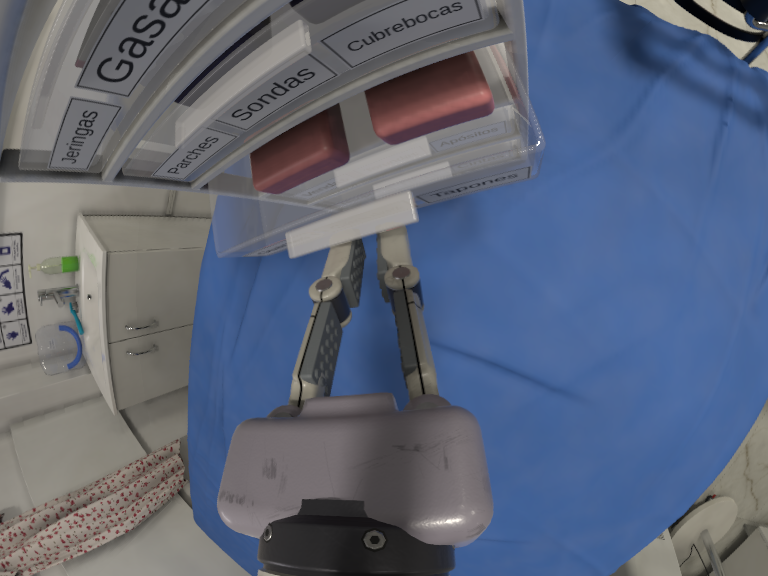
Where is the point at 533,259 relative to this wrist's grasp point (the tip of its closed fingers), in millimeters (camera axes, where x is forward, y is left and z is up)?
(102, -125, 12)

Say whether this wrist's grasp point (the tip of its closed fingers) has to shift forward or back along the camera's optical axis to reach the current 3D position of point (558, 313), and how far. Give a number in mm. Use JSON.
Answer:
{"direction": "forward", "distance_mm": 96}

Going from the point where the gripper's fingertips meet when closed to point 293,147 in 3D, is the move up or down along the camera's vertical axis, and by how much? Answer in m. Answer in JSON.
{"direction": "up", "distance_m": 0.058}

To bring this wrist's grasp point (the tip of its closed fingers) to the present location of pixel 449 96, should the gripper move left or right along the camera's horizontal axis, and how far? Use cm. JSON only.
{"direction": "right", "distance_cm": 3.3}

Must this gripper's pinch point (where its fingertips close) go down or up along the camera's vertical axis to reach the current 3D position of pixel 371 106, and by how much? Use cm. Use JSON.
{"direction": "up", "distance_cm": 7.1}

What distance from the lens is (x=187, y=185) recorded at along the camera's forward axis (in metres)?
0.141

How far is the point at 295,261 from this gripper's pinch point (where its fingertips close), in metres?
0.216

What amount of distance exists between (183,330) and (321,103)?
115.8 cm

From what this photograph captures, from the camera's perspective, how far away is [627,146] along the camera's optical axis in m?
0.182

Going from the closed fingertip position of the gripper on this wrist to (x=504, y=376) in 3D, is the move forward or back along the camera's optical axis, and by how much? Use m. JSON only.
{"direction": "forward", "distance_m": 0.122}

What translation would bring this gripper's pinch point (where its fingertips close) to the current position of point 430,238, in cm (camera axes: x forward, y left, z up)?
(13.4, -4.5, 3.1)

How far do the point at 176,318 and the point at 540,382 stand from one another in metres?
1.117

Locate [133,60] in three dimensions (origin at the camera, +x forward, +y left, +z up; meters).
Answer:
(0.049, 0.066, 0.060)

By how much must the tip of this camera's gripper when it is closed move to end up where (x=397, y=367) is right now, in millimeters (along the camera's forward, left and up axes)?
(161, -19, -86)

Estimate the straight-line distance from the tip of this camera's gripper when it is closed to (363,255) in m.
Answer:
0.010

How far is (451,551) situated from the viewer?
0.141 feet

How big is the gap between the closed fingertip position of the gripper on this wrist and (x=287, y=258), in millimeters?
225

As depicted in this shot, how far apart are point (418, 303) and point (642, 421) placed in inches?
10.47

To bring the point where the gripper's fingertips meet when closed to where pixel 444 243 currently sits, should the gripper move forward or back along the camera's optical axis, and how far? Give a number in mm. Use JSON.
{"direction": "forward", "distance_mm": 130}

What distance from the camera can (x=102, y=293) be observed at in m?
0.641
